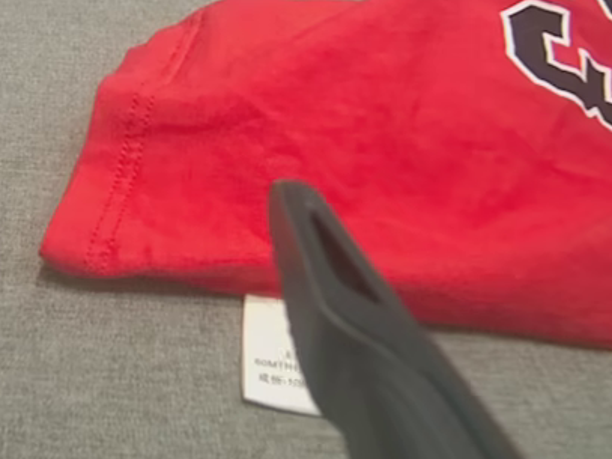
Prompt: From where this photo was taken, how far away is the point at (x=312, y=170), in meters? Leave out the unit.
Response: 0.228

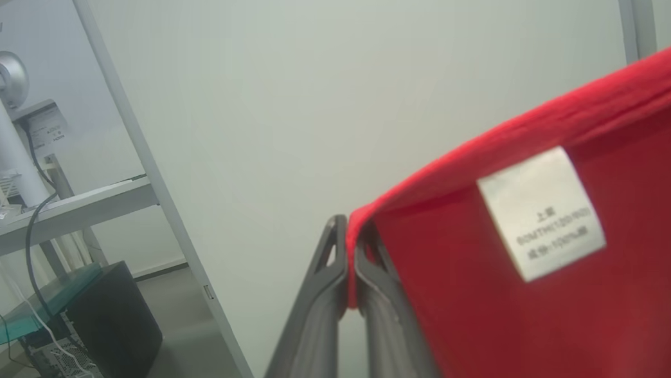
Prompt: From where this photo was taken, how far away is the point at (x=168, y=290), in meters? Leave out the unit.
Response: 2.240

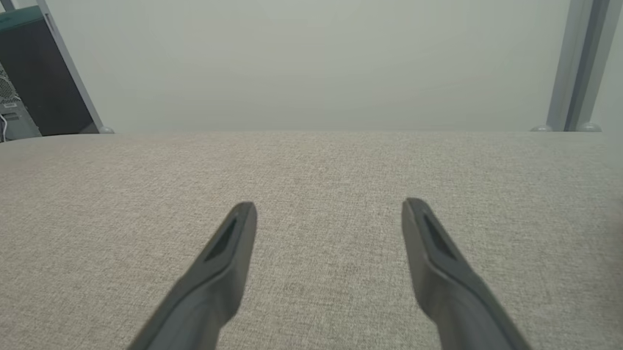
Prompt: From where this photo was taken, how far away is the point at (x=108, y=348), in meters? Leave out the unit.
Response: 0.188

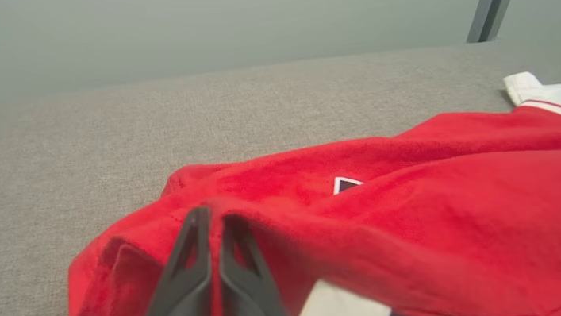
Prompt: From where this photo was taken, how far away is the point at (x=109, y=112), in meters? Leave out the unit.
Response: 0.332

